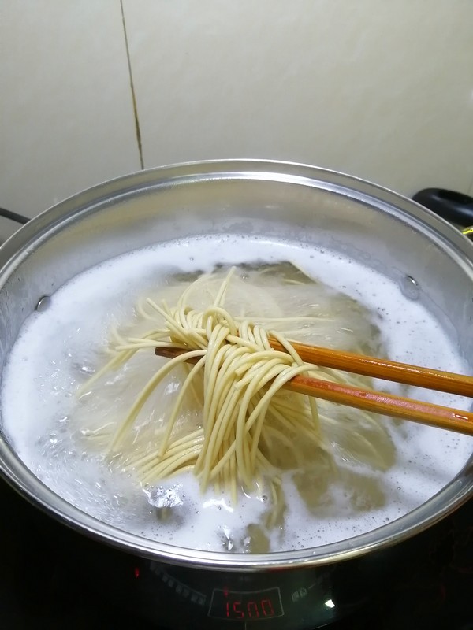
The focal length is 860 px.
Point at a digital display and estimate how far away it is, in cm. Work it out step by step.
Pixel: (246, 605)
Edge pixels: (210, 605), (281, 604)
Span in pixels = √((281 − 210)² + (605 − 604)²) = 71 px
Physical span ≈ 4.1 cm
Distance from the camera = focal length × physical span ÷ span in pixels = 860 × 4.1 ÷ 71 = 49.7 cm
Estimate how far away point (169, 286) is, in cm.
71.5
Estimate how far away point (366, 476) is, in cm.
57.3
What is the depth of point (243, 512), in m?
0.551
